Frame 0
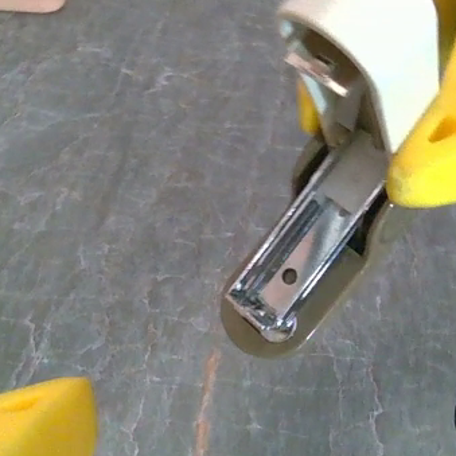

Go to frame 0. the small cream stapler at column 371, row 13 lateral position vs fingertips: 13 millimeters right.
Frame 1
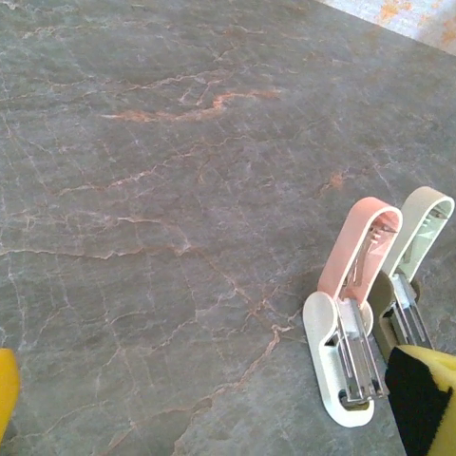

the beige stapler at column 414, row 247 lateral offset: 128 millimeters right.
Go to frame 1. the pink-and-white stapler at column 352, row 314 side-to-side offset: 82 millimeters right.
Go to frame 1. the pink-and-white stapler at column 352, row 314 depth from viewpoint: 202 millimeters.
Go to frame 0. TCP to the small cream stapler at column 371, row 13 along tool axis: 11 millimeters.
